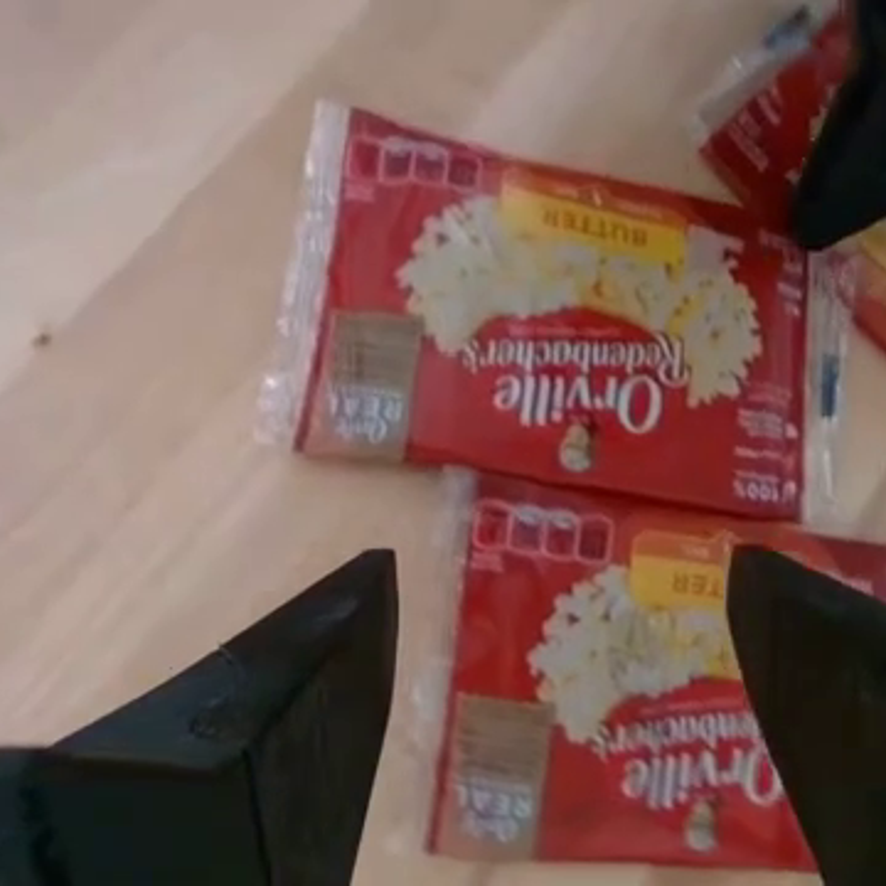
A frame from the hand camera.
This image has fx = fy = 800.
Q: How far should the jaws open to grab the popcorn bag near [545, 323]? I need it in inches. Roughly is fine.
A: Close to 4 in.
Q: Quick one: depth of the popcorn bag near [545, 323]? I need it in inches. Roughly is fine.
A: About 10 in from the camera.
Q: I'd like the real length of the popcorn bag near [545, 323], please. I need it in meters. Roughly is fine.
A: Around 0.18 m long.
